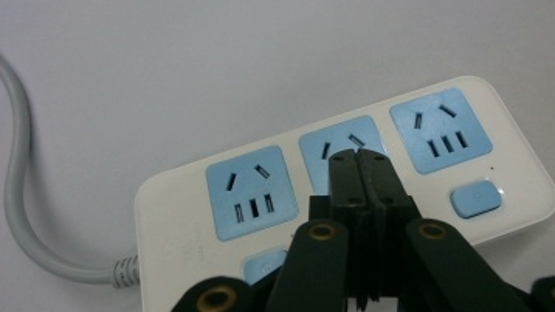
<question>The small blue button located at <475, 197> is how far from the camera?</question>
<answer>approx. 13.0 centimeters</answer>
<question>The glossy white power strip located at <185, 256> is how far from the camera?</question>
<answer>approx. 13.2 centimeters</answer>
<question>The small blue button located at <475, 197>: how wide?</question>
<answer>approx. 1.1 centimeters</answer>
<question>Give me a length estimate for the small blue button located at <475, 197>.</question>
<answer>approx. 1.8 centimeters</answer>
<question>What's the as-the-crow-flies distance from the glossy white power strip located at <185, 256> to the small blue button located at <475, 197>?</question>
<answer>approx. 11.6 centimeters</answer>
